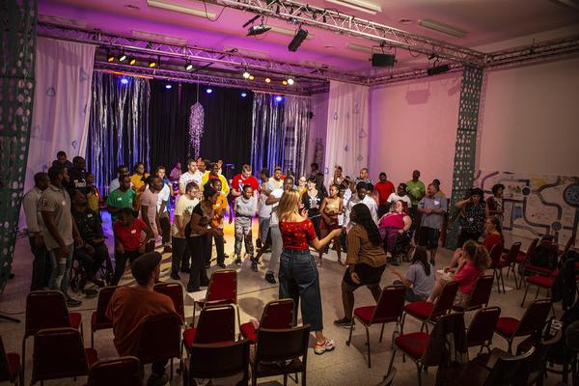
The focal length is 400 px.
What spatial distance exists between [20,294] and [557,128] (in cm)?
972

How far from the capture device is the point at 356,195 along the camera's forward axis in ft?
24.2

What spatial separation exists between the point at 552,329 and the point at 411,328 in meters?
1.54

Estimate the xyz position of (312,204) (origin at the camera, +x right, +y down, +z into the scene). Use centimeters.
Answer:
(43, 21, 754)

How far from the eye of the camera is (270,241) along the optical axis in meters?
6.71

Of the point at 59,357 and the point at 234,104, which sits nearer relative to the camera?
the point at 59,357

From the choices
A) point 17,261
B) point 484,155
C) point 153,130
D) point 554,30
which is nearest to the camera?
point 17,261

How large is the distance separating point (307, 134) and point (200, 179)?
24.8ft

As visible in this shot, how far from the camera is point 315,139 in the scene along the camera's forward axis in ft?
50.3

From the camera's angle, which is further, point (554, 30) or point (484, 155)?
point (484, 155)

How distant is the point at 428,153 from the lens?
10641 mm

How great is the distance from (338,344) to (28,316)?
2972 mm

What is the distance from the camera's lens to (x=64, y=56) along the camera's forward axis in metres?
8.31

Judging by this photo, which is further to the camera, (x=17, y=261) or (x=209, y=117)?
(x=209, y=117)

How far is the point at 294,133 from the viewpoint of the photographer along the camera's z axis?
1540 centimetres

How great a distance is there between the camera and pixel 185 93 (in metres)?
13.6

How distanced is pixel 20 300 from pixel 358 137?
9.64 metres

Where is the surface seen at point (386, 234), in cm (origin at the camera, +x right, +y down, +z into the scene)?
(179, 78, 730)

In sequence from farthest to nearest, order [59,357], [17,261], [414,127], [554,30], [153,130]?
1. [153,130]
2. [414,127]
3. [554,30]
4. [17,261]
5. [59,357]

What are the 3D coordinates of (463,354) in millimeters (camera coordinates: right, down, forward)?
(1414, 1312, 3209)

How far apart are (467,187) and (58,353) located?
29.7 feet

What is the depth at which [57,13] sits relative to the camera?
8.40m

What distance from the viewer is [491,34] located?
335 inches
